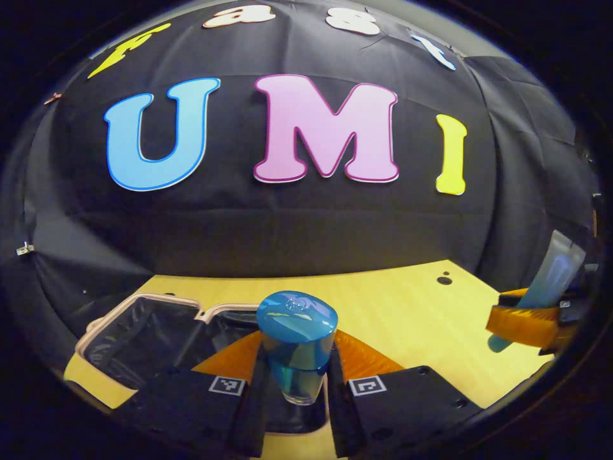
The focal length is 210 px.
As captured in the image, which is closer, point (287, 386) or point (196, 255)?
point (287, 386)

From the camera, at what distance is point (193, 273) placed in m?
0.577

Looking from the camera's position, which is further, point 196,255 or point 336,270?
point 336,270

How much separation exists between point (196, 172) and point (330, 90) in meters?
0.380

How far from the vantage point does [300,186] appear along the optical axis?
1.534 feet

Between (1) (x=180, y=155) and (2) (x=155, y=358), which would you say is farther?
(1) (x=180, y=155)

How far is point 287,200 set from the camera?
1.576 ft

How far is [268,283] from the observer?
0.601 meters

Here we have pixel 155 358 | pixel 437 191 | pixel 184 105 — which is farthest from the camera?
pixel 437 191

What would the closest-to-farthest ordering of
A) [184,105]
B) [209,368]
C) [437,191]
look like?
[209,368], [184,105], [437,191]

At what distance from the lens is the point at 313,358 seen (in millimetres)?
78

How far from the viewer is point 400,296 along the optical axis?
1.665 feet

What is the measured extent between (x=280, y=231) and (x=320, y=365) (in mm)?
449

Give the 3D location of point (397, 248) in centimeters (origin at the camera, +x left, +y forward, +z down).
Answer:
(-28.7, 60.7, 6.6)

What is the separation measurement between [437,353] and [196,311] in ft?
1.721

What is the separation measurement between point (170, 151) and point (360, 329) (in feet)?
2.066

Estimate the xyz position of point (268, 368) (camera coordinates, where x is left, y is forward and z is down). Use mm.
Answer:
(19, 81, 79)

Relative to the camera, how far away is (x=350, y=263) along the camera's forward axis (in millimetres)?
609

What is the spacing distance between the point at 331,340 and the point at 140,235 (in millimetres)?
644

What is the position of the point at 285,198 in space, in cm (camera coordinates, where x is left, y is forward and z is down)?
(5.0, 47.6, -8.4)

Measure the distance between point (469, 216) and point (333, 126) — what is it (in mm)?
612

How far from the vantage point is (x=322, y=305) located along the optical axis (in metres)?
0.091

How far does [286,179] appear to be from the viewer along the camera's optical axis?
1.473 ft
